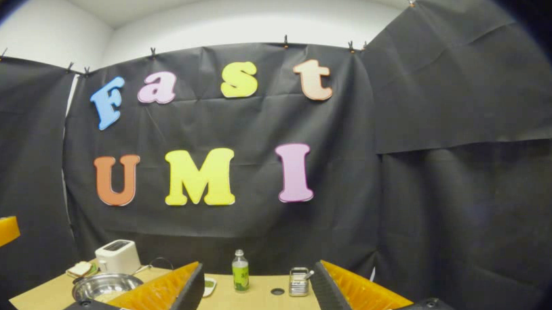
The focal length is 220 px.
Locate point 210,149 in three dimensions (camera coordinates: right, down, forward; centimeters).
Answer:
(-32.3, -3.7, 104.1)

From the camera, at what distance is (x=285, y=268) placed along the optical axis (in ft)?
3.074

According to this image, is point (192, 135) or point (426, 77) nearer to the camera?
point (426, 77)

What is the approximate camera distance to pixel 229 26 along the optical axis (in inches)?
46.87

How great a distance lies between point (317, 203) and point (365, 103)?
64.8 centimetres

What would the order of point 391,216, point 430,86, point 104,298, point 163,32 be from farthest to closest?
1. point 163,32
2. point 391,216
3. point 430,86
4. point 104,298

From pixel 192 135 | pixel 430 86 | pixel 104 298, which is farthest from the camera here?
pixel 192 135

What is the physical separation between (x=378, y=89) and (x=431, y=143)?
46.9 centimetres

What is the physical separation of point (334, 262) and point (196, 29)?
6.025ft

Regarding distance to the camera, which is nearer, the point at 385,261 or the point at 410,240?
the point at 410,240

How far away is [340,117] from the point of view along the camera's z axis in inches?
41.67

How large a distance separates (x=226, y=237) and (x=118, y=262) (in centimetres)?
53.5

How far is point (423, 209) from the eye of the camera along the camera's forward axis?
0.691 meters

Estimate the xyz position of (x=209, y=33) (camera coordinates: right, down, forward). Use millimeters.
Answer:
(-406, -938, 1182)

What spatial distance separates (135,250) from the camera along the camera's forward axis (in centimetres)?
77.7

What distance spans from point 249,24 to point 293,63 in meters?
0.485

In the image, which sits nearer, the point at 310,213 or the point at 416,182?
the point at 416,182

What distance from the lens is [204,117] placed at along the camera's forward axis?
107.2cm

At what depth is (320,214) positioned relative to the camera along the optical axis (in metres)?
0.993

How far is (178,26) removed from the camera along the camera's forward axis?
120.6cm

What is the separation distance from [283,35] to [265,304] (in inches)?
61.89

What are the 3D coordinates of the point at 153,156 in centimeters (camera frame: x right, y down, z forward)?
(-63.1, -0.7, 99.7)

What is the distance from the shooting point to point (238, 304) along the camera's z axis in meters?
0.585
